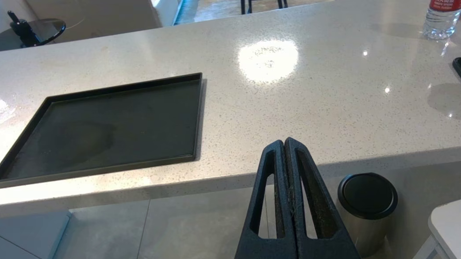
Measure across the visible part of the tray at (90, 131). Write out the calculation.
Actual size ~ 35.6 cm
Endpoints: (13, 143), (201, 116)
Size in pixels = sqrt((201 - 13)**2 + (143 - 116)**2) = 190 px
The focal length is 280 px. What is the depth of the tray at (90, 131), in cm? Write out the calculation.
Depth = focal length * actual size / size in pixels = 280 * 35.6 / 190 = 52.5 cm
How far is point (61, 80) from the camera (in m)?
0.686
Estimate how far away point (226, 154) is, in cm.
46.1
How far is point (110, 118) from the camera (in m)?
0.556
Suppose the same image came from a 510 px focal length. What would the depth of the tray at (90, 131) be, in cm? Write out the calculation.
Depth = focal length * actual size / size in pixels = 510 * 35.6 / 190 = 95.6 cm
